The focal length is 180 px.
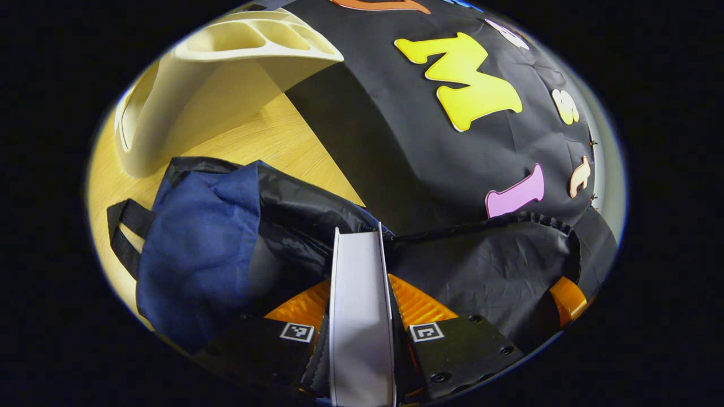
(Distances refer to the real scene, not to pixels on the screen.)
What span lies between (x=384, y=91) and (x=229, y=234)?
0.439 m

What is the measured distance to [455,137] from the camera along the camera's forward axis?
39.3 cm

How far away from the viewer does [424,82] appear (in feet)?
1.056

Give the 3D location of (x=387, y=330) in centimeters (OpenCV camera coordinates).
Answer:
(1.6, 8.4, 8.2)

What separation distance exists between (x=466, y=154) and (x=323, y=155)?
389mm

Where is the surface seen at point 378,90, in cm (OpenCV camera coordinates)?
(4.1, -31.3, 34.3)

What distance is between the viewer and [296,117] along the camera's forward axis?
36.8cm

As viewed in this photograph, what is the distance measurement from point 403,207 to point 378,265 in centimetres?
43.5

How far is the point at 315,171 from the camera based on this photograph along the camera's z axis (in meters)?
0.374

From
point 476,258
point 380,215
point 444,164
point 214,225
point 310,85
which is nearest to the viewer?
point 214,225

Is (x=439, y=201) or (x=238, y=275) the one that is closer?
(x=238, y=275)

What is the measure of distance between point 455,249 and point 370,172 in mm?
356

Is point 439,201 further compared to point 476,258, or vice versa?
point 439,201

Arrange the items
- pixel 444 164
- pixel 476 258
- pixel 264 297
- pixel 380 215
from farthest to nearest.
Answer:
pixel 380 215, pixel 444 164, pixel 476 258, pixel 264 297

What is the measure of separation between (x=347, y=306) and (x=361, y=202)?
0.455 m

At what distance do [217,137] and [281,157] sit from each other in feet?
0.431

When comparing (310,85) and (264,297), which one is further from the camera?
(310,85)

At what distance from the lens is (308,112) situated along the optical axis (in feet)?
1.270

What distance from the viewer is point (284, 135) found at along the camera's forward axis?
306 mm

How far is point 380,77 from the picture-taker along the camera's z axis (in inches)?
12.68

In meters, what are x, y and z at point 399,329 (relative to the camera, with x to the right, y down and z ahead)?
(0.020, 0.074, 0.072)

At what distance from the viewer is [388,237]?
8.83 inches
